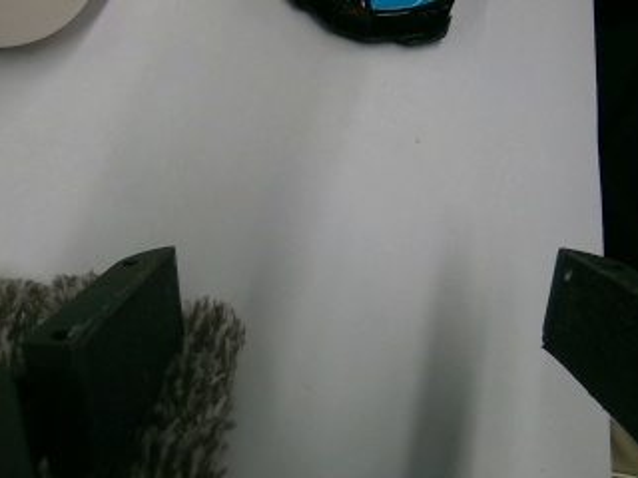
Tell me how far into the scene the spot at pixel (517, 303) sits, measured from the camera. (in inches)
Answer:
Roughly 5.3in.
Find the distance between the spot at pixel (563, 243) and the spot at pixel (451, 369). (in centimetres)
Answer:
They're about 5.9cm apart.
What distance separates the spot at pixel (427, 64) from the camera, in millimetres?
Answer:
The camera is 162mm from the spot at pixel (427, 64).
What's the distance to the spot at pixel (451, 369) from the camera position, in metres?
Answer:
0.128m from the camera.
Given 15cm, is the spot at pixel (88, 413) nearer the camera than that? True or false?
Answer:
True.
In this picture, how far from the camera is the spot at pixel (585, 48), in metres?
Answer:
I'd say 0.171m.
